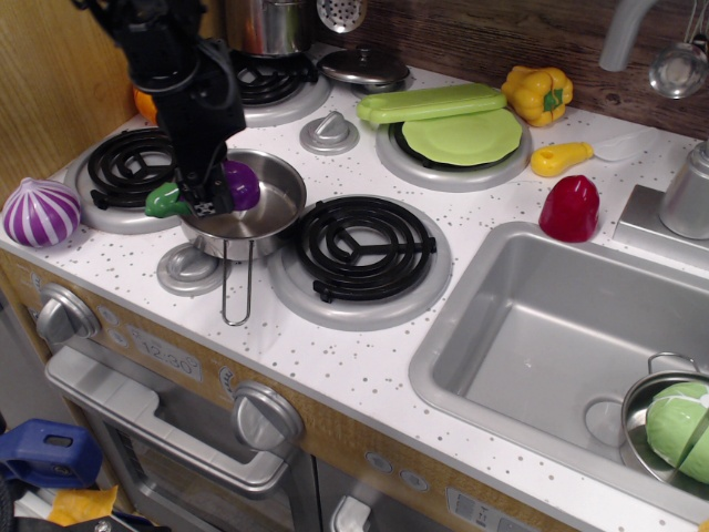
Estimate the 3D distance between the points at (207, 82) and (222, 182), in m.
0.064
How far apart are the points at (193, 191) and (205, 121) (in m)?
0.045
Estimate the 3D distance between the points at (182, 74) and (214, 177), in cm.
6.6
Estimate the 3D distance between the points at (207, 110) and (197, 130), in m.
0.017
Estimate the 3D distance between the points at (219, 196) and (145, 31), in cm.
12.3
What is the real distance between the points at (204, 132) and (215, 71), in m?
0.046
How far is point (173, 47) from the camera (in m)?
0.350
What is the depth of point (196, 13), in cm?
36.4
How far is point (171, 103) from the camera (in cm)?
38.0
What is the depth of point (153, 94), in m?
0.367
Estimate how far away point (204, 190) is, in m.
0.399
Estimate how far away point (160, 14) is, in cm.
34.2
